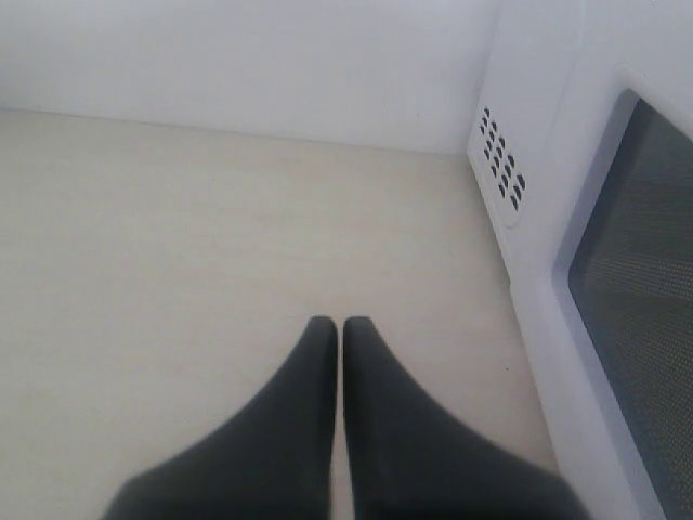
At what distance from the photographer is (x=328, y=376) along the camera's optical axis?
8.7 cm

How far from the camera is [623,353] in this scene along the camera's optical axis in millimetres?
282

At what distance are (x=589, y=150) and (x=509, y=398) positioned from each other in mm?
169

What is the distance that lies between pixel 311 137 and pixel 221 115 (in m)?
0.119

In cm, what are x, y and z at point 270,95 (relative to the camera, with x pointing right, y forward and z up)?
(-9.3, 67.0, 17.6)

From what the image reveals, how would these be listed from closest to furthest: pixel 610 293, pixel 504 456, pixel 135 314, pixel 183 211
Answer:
1. pixel 504 456
2. pixel 610 293
3. pixel 135 314
4. pixel 183 211

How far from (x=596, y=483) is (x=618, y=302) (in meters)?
0.095

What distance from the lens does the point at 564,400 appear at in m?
0.324

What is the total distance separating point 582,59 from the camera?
1.166 ft

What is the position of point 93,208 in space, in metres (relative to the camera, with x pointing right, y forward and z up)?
(-0.244, 0.522, 0.027)

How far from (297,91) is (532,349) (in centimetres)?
42.5

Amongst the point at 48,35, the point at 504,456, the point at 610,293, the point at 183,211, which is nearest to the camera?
the point at 504,456

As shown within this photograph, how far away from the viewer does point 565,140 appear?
1.212 ft

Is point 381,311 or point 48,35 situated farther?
point 48,35

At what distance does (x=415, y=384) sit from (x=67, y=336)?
1.185 feet

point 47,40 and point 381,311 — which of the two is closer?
point 381,311

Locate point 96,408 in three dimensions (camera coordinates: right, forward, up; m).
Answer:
(-0.150, 0.327, -0.105)

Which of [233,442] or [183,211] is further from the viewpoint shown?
[183,211]

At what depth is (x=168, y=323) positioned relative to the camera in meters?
0.394

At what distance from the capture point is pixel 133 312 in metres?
0.401

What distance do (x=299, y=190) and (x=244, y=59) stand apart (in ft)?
0.614

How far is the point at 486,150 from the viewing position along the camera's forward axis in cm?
58.3

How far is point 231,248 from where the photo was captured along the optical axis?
481 millimetres
